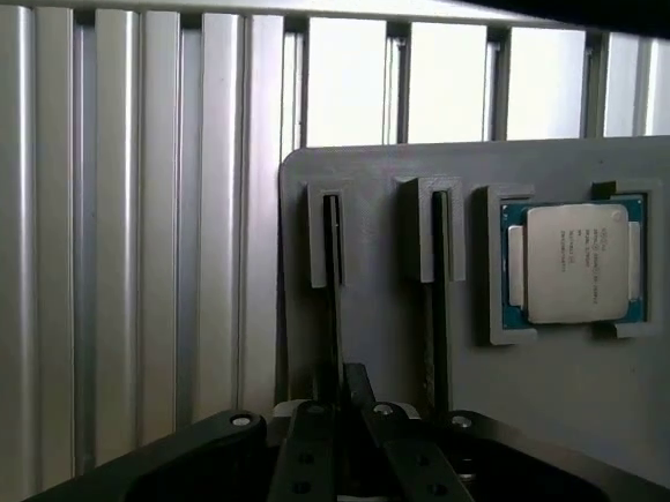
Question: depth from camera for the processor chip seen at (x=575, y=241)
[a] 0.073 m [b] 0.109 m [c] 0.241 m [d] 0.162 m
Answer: [d]

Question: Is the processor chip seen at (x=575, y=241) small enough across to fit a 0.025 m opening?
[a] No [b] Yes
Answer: [a]

